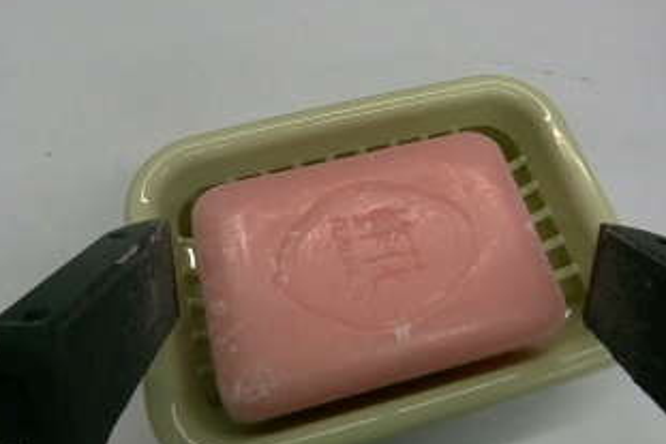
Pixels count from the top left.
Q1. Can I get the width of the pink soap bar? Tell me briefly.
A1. Maybe 5.0 cm.

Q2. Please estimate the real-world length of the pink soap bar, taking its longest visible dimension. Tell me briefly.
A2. Roughly 7.4 cm.

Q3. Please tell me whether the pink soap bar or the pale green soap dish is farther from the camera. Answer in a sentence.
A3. The pale green soap dish, it's more distant.

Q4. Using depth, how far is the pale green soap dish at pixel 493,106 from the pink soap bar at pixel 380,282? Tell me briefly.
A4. Around 7.0 cm.

